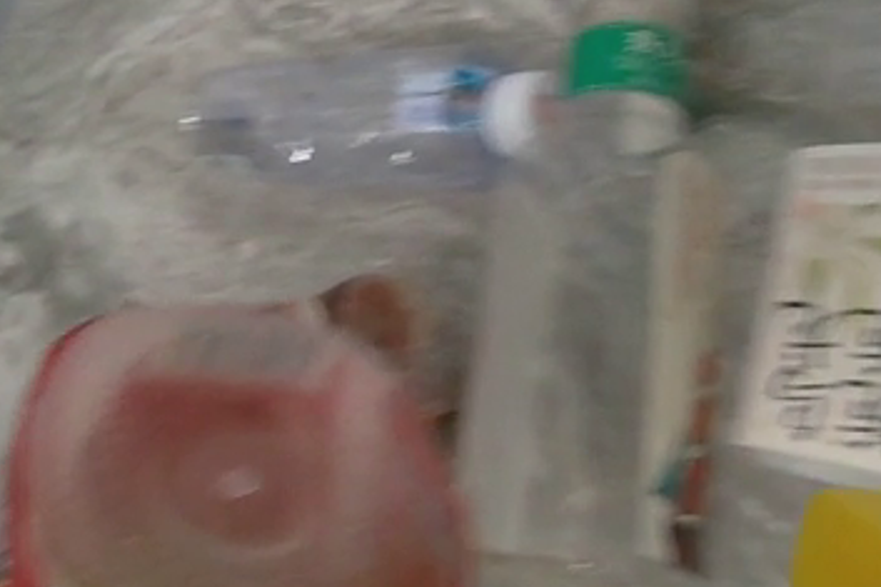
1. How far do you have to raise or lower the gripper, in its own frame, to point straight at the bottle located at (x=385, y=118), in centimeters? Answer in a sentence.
Move the gripper 7.6 centimeters down.
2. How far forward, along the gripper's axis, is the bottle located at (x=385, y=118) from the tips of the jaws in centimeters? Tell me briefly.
Looks like 29.9 centimeters.
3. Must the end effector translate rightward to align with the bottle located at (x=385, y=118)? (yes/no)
yes
